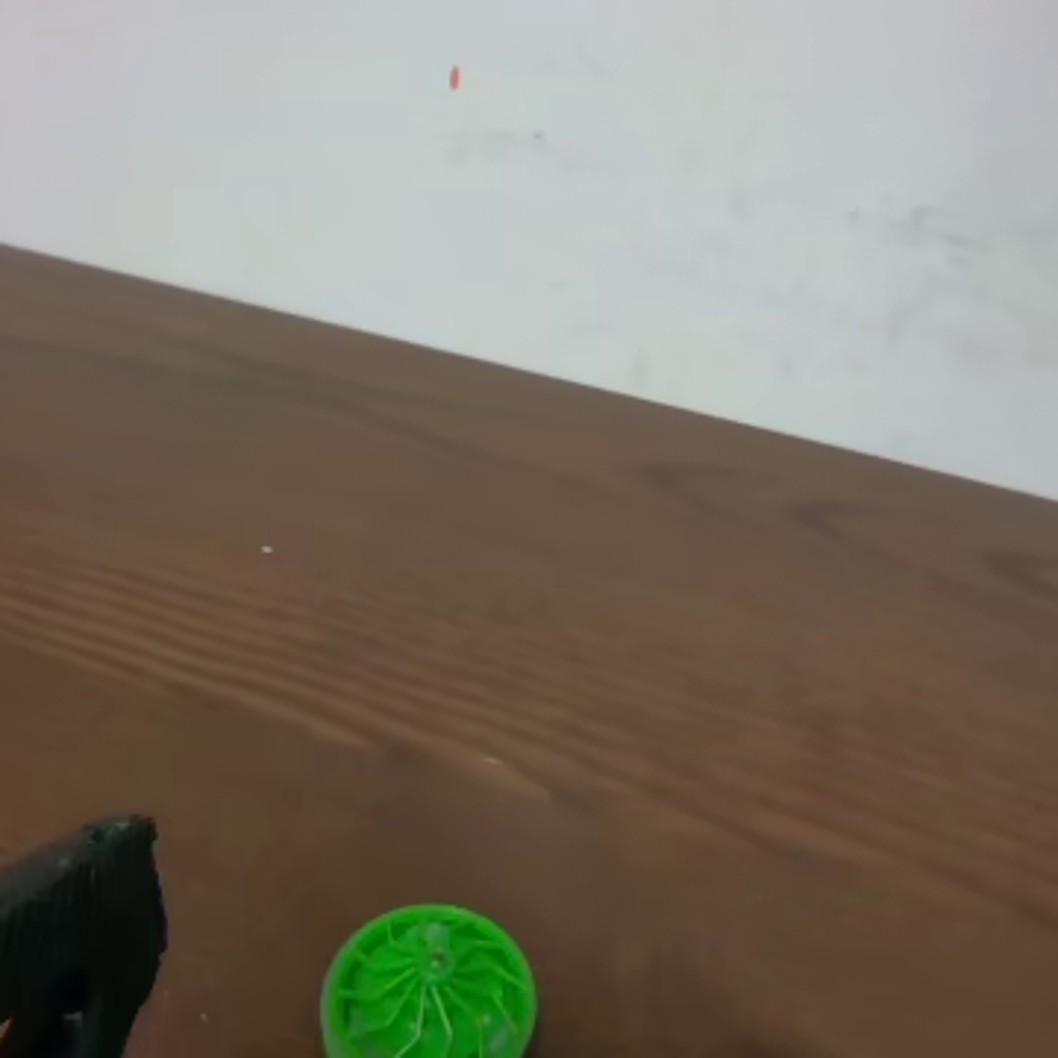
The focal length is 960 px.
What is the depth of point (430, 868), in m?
0.291
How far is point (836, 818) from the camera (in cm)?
34.2
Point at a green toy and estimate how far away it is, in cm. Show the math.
Position in the image: (430, 994)
Edge pixels: (324, 981), (533, 981)
Size in the image = 533 − 324 = 209 px
Real size ≈ 5.0 cm
Depth = focal length × real size ÷ size in the image = 960 × 5.0 ÷ 209 = 23.0 cm
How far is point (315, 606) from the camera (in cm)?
38.4
